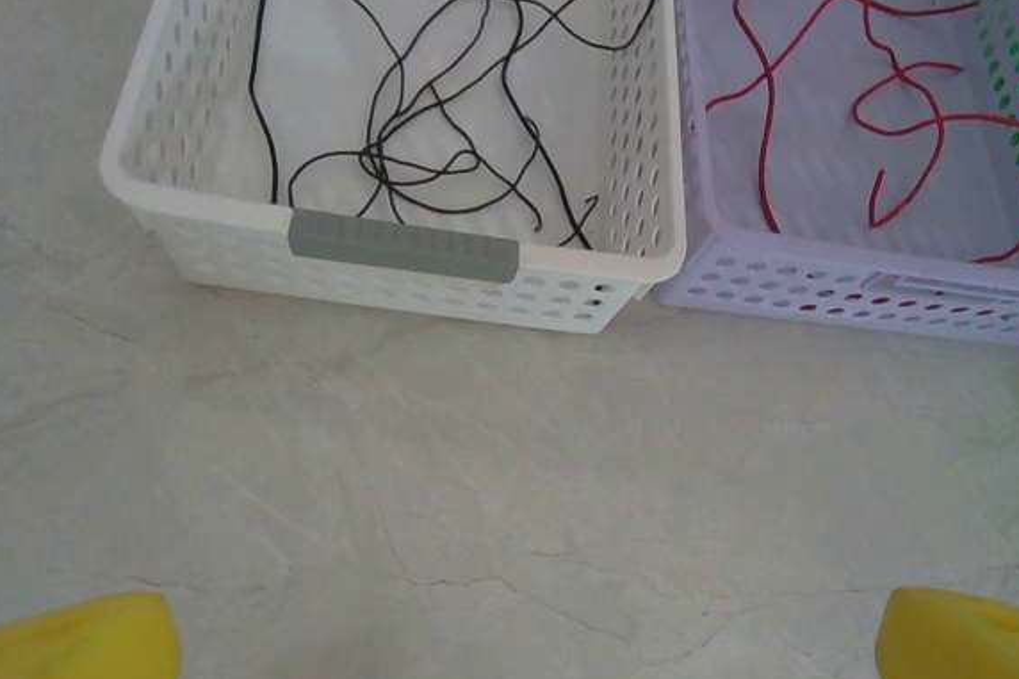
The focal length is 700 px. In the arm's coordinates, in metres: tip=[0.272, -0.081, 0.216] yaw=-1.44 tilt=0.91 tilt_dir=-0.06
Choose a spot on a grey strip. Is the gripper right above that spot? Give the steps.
Grey strip: pixel (319, 236)
Where the gripper would land: (404, 666)
Error right in the image ≈ -0.044 m
Error up in the image ≈ 0.133 m
Image right, in the arm's axes = (cos(yaw), sin(yaw)) = (cos(-1.44), sin(-1.44)) = (0.130, -0.991)
Image up, in the arm's axes = (-sin(yaw), cos(yaw)) = (0.991, 0.130)
Move = error right · image right + error up · image up = -0.044 · (0.130, -0.991) + 0.133 · (0.991, 0.130) = (0.126, 0.061) m
Goal = tip + move = (0.272, -0.081) + (0.126, 0.061) = (0.398, -0.020) m
Length of the move = √(0.126² + 0.061²) = 0.140 m
Lined up (within 0.02 m)? 0.140 ≥ 0.02, so no
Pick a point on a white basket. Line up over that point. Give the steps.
White basket: pixel (184, 161)
Where the gripper would land: (404, 666)
Error right in the image ≈ -0.107 m
Error up in the image ≈ 0.196 m
Image right, in the arm's axes = (cos(yaw), sin(yaw)) = (cos(-1.44), sin(-1.44)) = (0.130, -0.991)
Image up, in the arm's axes = (-sin(yaw), cos(yaw)) = (0.991, 0.130)
Move = error right · image right + error up · image up = -0.107 · (0.130, -0.991) + 0.196 · (0.991, 0.130) = (0.180, 0.132) m
Goal = tip + move = (0.272, -0.081) + (0.180, 0.132) = (0.452, 0.051) m
Length of the move = √(0.180² + 0.132²) = 0.223 m
Lined up already (within 0.02 m)? 0.223 ≥ 0.02, so no
